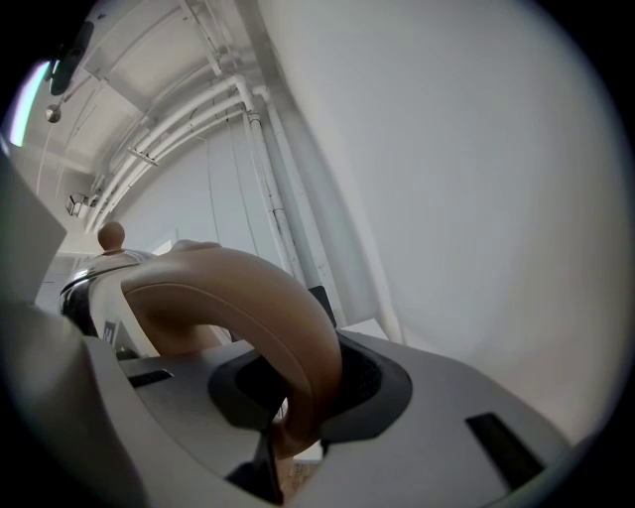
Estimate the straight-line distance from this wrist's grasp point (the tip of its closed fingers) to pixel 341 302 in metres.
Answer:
0.962

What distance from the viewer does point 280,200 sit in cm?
102.4

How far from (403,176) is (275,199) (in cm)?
86.3

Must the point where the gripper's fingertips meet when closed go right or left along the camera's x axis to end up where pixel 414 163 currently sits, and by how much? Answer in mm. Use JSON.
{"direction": "right", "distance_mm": 238}

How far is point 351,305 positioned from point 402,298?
0.482 meters

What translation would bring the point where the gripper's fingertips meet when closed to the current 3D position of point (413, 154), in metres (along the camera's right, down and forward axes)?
(0.232, -0.290, 0.166)

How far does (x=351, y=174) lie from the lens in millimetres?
654

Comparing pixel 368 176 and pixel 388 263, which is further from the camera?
pixel 388 263

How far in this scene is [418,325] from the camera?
0.489 meters

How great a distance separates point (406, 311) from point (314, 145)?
4.384ft

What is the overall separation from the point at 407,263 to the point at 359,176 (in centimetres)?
41.1

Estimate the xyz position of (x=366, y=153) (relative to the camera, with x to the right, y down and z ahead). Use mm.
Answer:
(180, -368, 459)

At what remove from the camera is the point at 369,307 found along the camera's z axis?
3.285ft

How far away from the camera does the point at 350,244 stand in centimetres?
102.9

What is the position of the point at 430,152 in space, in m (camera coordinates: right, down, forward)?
(0.233, -0.213, 0.226)

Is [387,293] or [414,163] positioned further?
[387,293]

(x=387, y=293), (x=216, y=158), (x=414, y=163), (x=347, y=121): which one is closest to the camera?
(x=414, y=163)

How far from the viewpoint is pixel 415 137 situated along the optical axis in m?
0.241

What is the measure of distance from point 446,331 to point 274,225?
1.010 meters

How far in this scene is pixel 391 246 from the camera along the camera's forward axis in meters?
0.550

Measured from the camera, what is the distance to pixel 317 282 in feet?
3.364

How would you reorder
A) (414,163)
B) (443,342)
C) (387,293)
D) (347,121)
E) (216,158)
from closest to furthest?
(414,163), (443,342), (347,121), (387,293), (216,158)

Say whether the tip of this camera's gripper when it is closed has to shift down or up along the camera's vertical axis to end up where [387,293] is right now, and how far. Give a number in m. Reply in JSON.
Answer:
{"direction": "down", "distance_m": 0.141}

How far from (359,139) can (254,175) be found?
95.0cm

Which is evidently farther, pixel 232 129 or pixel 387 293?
pixel 232 129

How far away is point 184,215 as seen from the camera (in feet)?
3.672

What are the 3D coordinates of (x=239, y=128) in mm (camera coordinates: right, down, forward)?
(-762, -1271, 1123)
